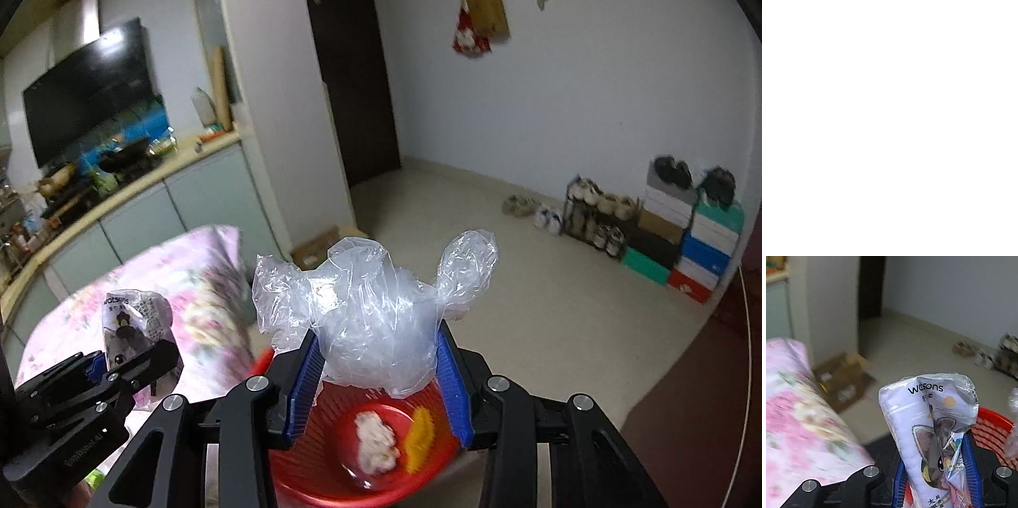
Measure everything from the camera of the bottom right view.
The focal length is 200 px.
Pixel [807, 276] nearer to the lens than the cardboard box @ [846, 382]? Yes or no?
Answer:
yes
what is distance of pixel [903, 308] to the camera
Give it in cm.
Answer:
Around 229.6 centimeters.
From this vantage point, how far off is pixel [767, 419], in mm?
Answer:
Maybe 247 millimeters.
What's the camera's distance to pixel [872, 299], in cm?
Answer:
I'd say 228.1 centimeters.
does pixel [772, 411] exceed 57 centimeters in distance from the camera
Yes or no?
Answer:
no
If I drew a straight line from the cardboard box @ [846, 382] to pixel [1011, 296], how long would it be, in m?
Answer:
Estimated: 1.474 meters.
